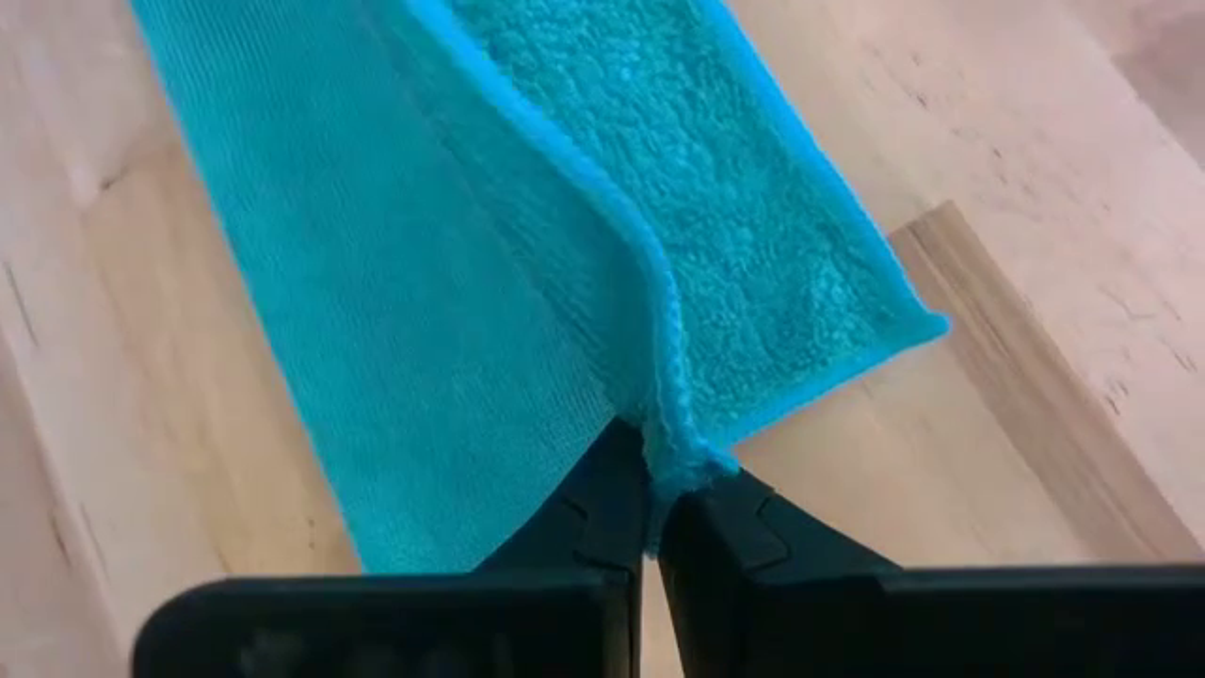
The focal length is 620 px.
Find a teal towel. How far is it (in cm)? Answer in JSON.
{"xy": [496, 319], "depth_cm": 16.2}
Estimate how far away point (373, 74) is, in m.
0.174
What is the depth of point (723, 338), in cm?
14.7
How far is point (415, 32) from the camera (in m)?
0.169
